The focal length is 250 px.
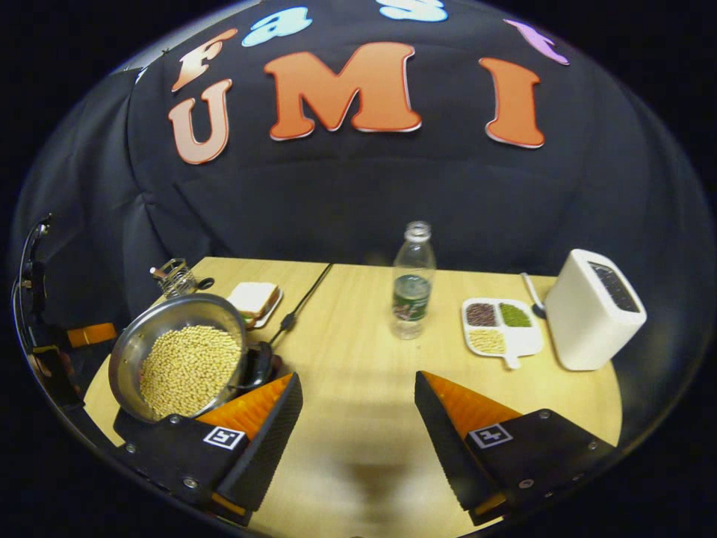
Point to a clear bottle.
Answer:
[412, 281]

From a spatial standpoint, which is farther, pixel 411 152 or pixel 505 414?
pixel 411 152

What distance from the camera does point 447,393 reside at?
0.102 meters

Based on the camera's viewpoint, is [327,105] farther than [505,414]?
Yes

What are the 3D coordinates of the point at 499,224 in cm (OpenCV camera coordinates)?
(30.9, -11.3, 45.1)

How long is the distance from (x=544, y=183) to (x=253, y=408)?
59.0cm

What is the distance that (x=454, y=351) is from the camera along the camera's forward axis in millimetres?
354

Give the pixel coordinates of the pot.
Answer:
[132,350]

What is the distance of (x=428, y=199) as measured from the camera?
0.477 metres

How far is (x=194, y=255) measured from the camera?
2.362 feet

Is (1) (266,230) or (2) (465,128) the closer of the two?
(2) (465,128)

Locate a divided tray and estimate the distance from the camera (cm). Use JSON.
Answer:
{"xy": [502, 326], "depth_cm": 36.6}

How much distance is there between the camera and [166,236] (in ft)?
2.184

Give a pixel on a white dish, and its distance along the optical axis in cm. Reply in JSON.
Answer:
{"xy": [266, 317], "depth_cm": 44.2}

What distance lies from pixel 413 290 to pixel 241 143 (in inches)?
21.11

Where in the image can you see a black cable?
[304,299]

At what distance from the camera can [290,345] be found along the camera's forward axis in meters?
0.396

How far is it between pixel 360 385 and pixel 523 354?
0.280 meters

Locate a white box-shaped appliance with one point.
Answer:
[590, 311]

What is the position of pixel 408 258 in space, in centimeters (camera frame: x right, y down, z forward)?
(6.0, -1.5, 28.2)

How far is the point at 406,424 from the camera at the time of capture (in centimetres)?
26.2

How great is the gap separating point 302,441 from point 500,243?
1.879 feet

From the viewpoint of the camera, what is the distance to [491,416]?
0.243 feet
